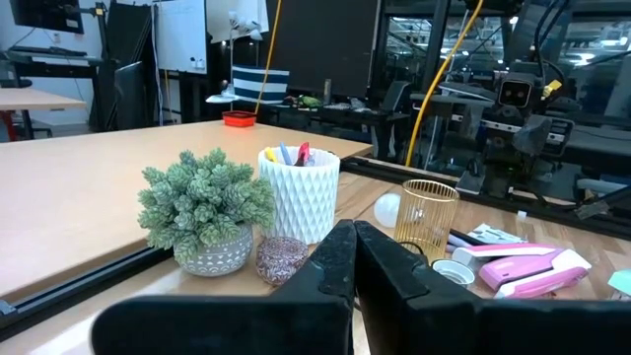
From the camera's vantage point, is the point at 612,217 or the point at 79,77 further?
the point at 79,77

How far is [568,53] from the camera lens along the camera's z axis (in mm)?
3360

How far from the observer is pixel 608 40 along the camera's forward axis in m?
3.197

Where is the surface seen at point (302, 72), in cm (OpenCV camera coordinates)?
(-17.1, -114.8, 337.4)

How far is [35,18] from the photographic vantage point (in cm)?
255.2

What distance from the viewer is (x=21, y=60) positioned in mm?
2533

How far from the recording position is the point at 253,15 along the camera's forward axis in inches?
154.61

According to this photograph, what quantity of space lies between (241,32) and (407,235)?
166.40 inches

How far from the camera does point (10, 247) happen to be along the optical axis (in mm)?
419

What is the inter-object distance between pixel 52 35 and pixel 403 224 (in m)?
3.612

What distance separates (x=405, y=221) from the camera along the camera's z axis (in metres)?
0.448

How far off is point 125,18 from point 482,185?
4742mm

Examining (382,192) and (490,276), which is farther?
(382,192)

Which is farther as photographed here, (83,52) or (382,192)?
(83,52)

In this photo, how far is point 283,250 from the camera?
38.1 cm

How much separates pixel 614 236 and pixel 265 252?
2.124ft

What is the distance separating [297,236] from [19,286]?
322 millimetres

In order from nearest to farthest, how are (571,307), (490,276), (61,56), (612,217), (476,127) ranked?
(571,307)
(490,276)
(476,127)
(612,217)
(61,56)

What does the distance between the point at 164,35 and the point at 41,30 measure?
5.574 feet

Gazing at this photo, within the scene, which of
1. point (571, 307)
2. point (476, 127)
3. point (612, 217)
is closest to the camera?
point (571, 307)

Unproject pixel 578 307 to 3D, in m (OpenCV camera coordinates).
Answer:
(0.028, 0.014, 0.034)

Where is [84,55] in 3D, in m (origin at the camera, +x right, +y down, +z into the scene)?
(-2.132, -1.142, 2.877)

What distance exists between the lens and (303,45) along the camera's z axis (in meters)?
3.316
